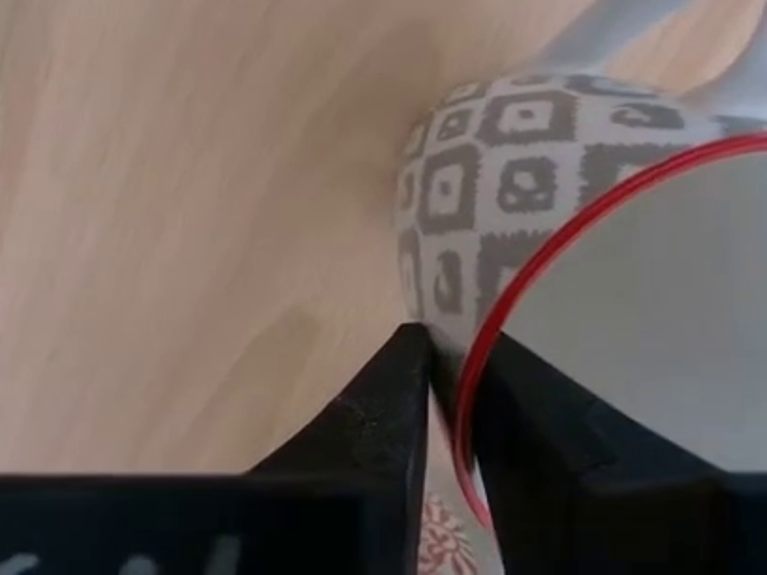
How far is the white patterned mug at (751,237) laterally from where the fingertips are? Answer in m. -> right by 0.050 meters
